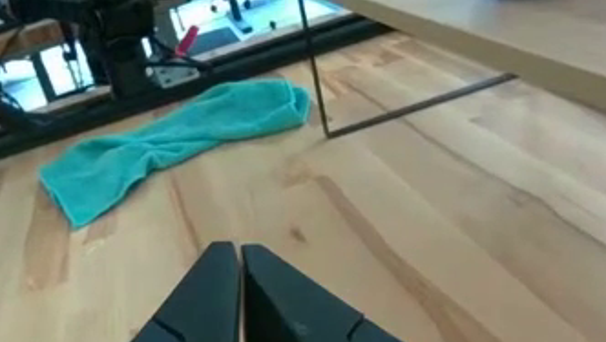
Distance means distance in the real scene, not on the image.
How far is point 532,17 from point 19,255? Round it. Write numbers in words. forty-two centimetres
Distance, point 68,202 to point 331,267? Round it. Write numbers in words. twenty-seven centimetres
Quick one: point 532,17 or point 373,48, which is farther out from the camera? point 373,48
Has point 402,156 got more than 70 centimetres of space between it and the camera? no
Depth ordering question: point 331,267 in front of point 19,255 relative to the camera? yes
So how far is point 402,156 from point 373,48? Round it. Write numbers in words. twenty-nine centimetres
